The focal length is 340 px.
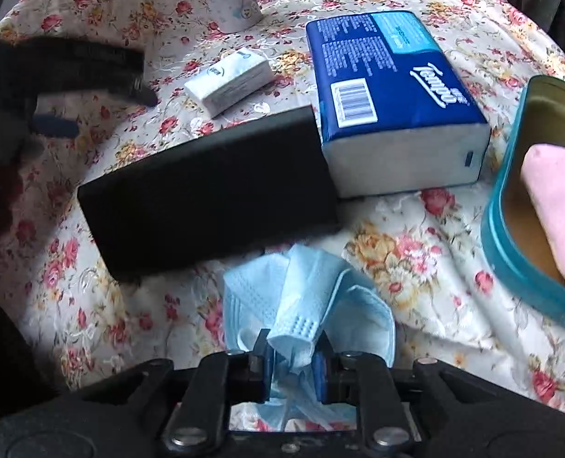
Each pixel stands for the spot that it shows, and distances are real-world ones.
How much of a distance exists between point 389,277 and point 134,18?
1.444ft

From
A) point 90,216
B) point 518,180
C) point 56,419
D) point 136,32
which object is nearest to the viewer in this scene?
point 56,419

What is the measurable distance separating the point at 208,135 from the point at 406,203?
0.13m

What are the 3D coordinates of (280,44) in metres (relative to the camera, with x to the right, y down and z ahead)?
(-0.003, -0.209, 0.351)

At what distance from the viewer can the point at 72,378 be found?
0.20 metres

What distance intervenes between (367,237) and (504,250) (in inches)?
3.23

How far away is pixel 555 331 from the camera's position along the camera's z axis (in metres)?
0.14

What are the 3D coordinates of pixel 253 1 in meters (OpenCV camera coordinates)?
(-0.041, -0.308, 0.389)

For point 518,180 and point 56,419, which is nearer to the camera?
point 56,419

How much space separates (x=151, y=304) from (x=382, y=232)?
157mm

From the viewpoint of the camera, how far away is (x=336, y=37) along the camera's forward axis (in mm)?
224

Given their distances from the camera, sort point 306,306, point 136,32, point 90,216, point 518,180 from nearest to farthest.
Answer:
point 306,306 < point 518,180 < point 90,216 < point 136,32

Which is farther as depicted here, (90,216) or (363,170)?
(90,216)

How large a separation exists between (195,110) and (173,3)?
232 mm

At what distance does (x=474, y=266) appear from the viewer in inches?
6.93

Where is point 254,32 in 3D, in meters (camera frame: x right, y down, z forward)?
(-0.038, -0.255, 0.392)

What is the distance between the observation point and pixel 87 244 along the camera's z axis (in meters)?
0.27

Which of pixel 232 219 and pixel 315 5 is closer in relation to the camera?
pixel 232 219

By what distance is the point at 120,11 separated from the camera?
344 millimetres

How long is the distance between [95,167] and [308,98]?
23.0cm

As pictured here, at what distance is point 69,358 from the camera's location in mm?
213

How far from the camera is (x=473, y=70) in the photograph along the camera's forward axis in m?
0.26

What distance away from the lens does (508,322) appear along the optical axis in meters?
0.15
